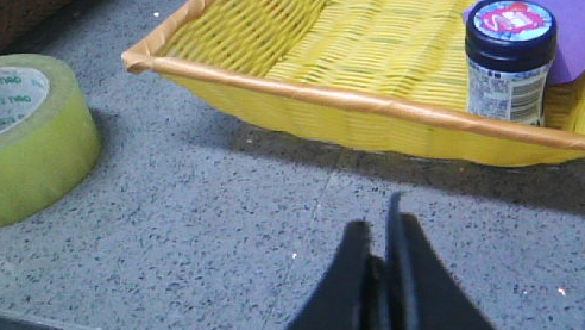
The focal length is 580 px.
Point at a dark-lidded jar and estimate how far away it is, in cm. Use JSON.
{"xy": [509, 64], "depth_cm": 30.4}
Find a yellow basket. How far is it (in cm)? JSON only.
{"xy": [387, 98], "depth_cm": 29.8}
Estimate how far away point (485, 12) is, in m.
0.321
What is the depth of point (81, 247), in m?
0.317
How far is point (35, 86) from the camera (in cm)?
37.7
